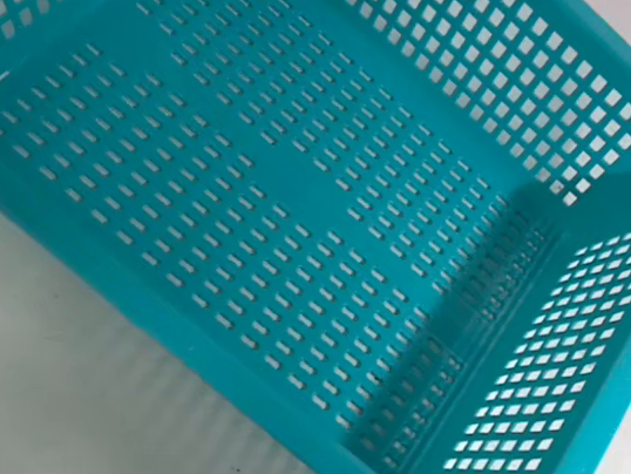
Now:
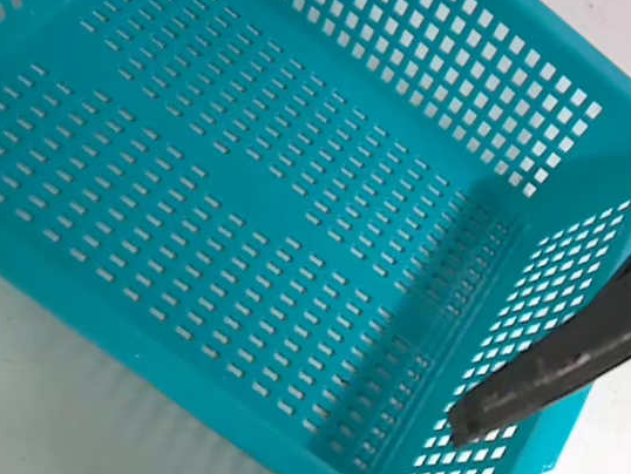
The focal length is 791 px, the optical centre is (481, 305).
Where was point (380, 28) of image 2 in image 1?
[432, 28]
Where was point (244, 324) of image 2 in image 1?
[283, 316]
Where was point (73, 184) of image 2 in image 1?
[123, 166]
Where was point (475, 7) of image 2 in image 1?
[530, 14]
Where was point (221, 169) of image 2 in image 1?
[267, 159]
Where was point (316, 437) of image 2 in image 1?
[349, 433]
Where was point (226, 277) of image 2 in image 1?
[268, 268]
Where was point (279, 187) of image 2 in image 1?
[323, 180]
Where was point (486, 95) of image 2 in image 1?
[533, 102]
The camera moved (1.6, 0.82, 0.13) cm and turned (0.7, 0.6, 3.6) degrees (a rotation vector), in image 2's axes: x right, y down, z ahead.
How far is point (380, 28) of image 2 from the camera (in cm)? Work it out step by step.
In image 1: (432, 28)
Lens distortion: small, but non-square pixels can throw off triangulation
Depth by eye ≈ 44.8 cm
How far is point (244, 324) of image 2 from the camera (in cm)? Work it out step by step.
In image 1: (283, 316)
Lens distortion: small
With the camera's turn undone = (283, 316) rotated by (-0.7, -0.6, -3.6) degrees = (276, 338)
Shift in x = 276 − 244 = 32 px
Pixels from centre = 276 − 481 = -205 px
Depth = (focal length × move right − pixels from centre × move ahead) ÷ shift = (791 × 1.6 − (-205) × 0.13) ÷ 32 = (1265.6 − (-26.65)) ÷ 32 = 1292.25 ÷ 32 = 40.4 cm
